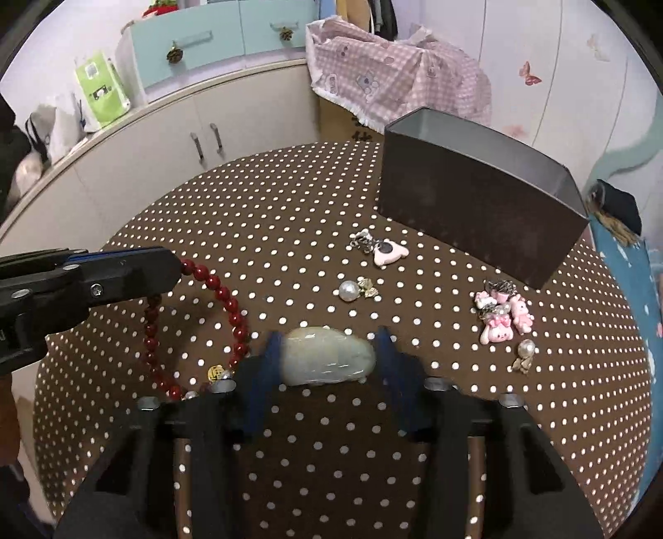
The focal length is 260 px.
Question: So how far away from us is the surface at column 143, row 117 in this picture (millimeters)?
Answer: around 449mm

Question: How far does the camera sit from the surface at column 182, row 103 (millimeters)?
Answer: around 512mm

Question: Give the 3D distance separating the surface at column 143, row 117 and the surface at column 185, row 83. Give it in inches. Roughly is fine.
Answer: around 8in

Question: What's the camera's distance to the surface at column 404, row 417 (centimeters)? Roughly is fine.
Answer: around 7cm

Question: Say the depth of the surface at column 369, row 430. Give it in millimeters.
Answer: around 100mm

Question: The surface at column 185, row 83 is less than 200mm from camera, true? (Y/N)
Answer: N

